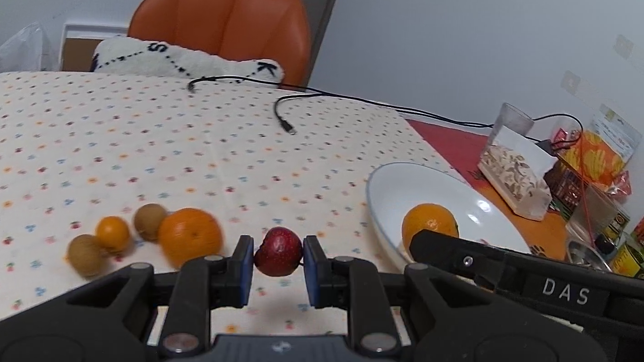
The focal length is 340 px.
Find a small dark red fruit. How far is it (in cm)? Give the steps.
Pixel: (278, 251)
Opposite edges: (267, 275), (292, 231)
Size in the image = √((292 − 267)² + (275 − 231)²) = 51 px
Physical size ≈ 2.3 cm
Distance from the camera = focal length × physical size / size in the image = 340 × 2.3 / 51 = 15.3 cm
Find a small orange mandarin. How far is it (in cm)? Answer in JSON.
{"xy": [113, 233], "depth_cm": 19.9}
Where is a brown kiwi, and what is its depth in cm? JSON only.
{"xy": [86, 254], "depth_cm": 17.4}
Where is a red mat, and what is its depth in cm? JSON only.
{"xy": [443, 137], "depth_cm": 61.5}
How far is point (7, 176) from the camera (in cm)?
22.1
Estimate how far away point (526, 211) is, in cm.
42.8
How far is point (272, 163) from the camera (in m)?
0.36
